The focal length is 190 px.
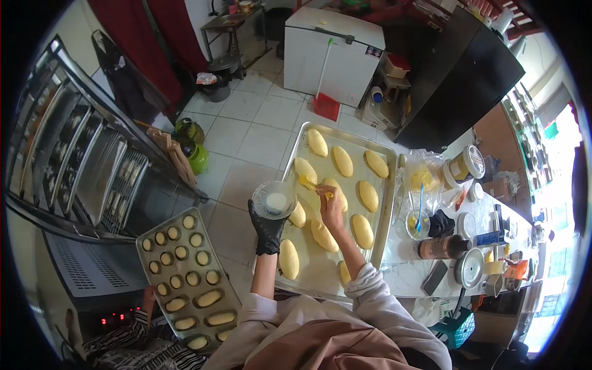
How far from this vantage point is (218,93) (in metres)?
1.652

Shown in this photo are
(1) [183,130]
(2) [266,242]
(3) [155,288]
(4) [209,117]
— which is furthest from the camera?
(4) [209,117]

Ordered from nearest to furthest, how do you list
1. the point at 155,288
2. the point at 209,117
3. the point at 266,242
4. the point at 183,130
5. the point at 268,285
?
the point at 268,285 < the point at 266,242 < the point at 155,288 < the point at 183,130 < the point at 209,117

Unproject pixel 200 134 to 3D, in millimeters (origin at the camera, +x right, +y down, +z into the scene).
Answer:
(-804, -456, 1409)

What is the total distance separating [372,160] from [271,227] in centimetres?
46.6

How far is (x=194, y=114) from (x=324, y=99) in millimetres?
1292

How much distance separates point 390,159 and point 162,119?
1.717 m

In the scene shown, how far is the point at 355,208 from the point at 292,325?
1.500 ft

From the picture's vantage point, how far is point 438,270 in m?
1.184

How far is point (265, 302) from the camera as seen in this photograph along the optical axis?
1.245 feet

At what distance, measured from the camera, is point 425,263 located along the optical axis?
1.899ft

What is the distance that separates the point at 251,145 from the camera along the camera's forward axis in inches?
62.90

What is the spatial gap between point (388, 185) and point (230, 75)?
1.703m

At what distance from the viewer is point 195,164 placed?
4.271 ft

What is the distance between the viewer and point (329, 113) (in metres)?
1.706

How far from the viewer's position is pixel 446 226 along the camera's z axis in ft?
1.950

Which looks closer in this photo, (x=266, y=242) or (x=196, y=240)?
(x=266, y=242)

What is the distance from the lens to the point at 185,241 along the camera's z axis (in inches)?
25.68

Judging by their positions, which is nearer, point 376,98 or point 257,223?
point 257,223

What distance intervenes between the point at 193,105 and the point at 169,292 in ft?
5.665

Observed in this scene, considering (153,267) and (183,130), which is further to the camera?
(183,130)

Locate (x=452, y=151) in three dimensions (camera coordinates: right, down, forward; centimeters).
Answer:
(184.2, -44.3, 163.8)

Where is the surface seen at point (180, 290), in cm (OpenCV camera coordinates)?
(-46.7, 41.3, 58.1)
